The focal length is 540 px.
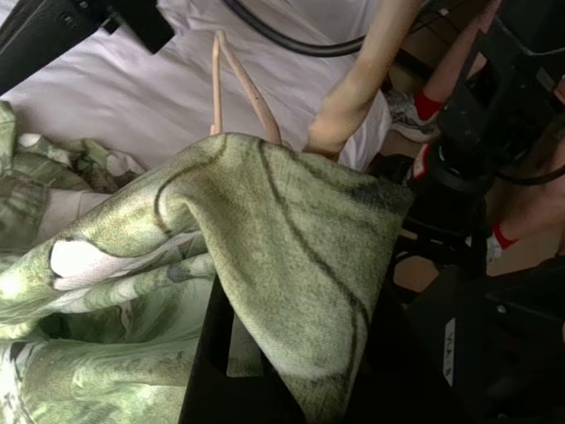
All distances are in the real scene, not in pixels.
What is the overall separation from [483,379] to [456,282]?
7.0cm

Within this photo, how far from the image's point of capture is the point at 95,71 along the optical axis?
51.7 cm

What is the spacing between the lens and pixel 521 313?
0.27m

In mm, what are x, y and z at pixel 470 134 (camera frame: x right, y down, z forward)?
(170, -71, 508)

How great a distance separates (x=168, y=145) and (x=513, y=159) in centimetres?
32.8

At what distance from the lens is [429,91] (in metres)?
1.50

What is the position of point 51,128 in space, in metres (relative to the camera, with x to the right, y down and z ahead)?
(-0.203, -0.074, 0.458)

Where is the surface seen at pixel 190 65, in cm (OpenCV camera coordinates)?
(-10.2, -16.1, 59.0)

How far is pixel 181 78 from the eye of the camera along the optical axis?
1.883 feet

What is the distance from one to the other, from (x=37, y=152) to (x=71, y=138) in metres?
0.05

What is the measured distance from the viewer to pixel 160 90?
0.55 meters

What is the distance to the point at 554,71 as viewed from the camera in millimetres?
442

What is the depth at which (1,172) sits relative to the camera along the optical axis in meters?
0.39

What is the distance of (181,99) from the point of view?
1.833 ft

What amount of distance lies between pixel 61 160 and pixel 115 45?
0.19m

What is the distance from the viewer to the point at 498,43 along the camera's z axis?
0.44 metres

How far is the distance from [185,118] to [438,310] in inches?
13.31
